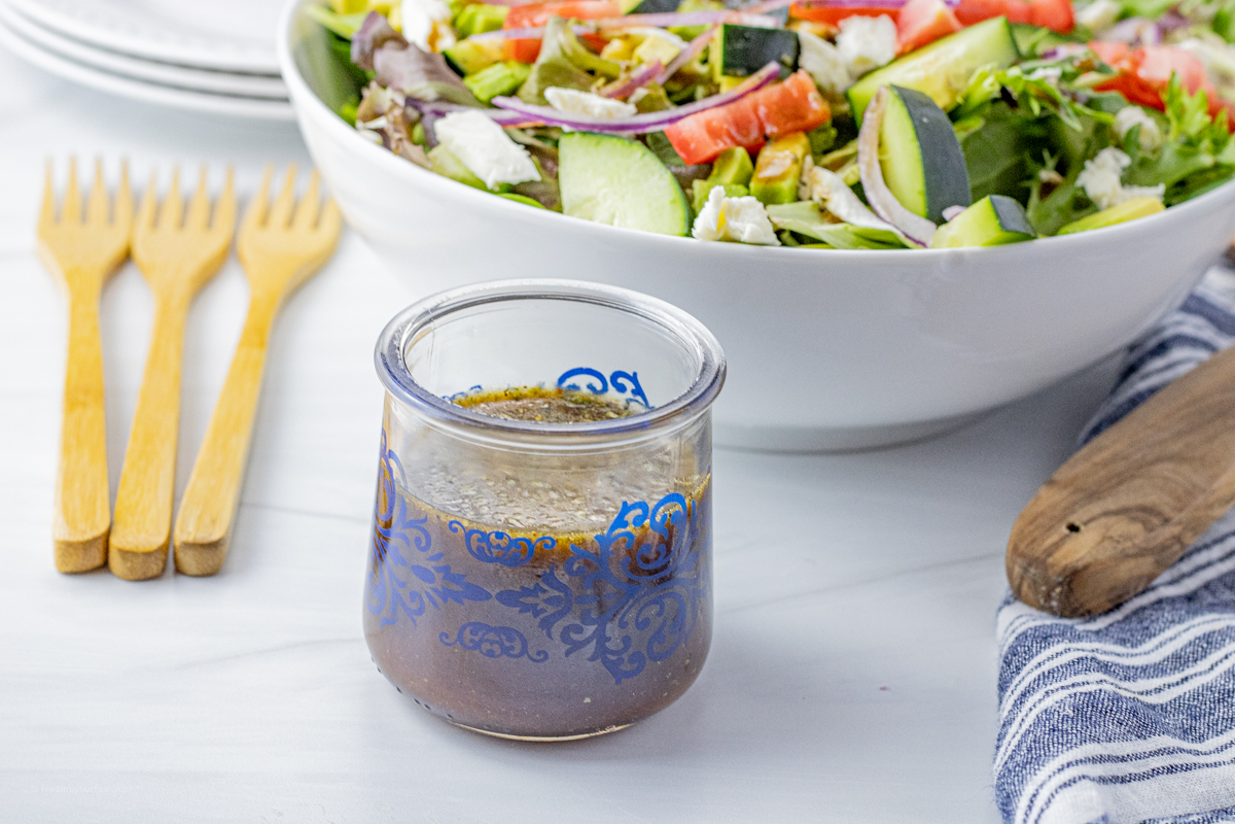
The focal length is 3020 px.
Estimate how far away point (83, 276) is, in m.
0.681
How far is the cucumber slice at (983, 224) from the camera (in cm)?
61.4
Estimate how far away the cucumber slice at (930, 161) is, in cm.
63.6
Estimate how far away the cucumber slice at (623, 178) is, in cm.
64.1
